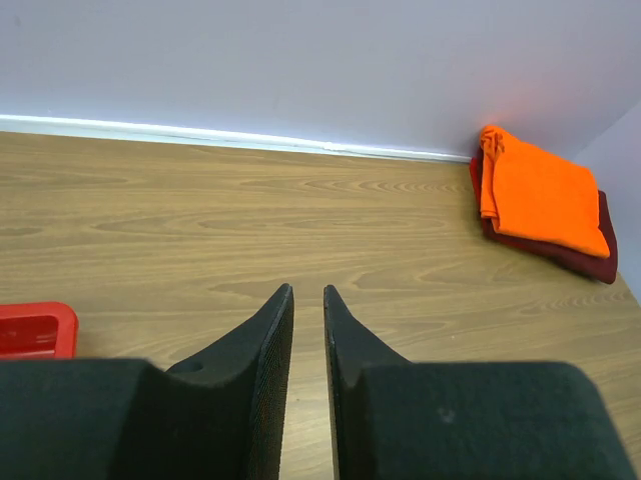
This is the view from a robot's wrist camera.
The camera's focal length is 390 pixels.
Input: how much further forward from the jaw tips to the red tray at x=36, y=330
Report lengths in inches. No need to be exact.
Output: 3
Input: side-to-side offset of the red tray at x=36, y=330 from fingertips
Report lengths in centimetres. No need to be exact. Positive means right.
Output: -25
